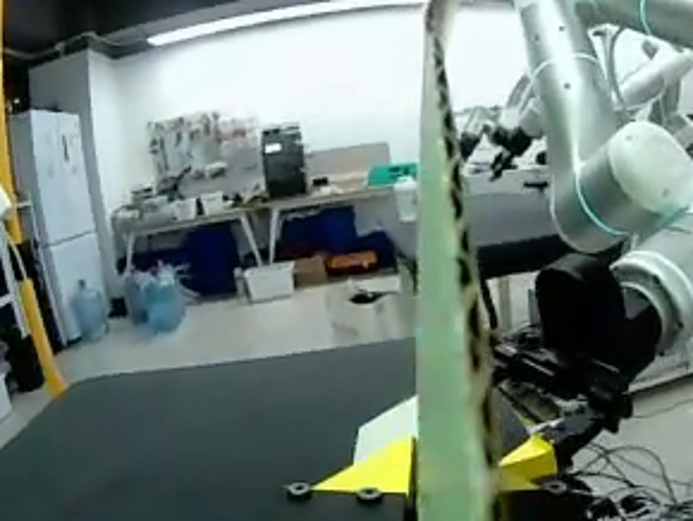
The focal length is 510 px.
Question: What depth does the camera see the spot at pixel (381, 68) at?
[1] 4.68 metres
[2] 8.29 metres
Answer: [1]

Question: Say which is nearer to the lens: the spot at pixel (82, 151) or the spot at pixel (15, 144).
[1] the spot at pixel (82, 151)
[2] the spot at pixel (15, 144)
Answer: [2]

Question: what depth is the spot at pixel (130, 264) at
[1] 4.48 metres
[2] 8.46 metres
[3] 15.96 metres
[4] 30.11 metres
Answer: [1]

Question: Estimate, in the real 3D scene, the distance from the spot at pixel (15, 144) to the spot at pixel (216, 13).
[1] 0.57 metres
[2] 2.25 metres
[3] 1.13 metres
[4] 4.47 metres
Answer: [2]

Question: What depth does the camera see the spot at pixel (87, 101) at?
[1] 6.36 metres
[2] 4.32 metres
Answer: [2]

Question: the spot at pixel (538, 264) or the spot at pixel (216, 13) nearer to camera
[1] the spot at pixel (538, 264)
[2] the spot at pixel (216, 13)
Answer: [1]

